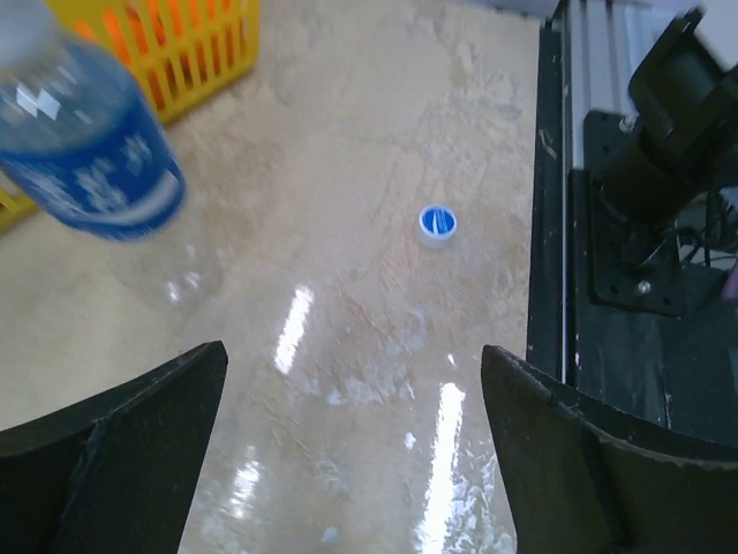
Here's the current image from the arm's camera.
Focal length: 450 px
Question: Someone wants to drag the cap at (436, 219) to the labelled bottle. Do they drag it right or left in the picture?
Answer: Left

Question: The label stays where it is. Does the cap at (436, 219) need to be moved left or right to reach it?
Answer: Left

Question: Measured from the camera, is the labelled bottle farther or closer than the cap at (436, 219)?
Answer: Closer

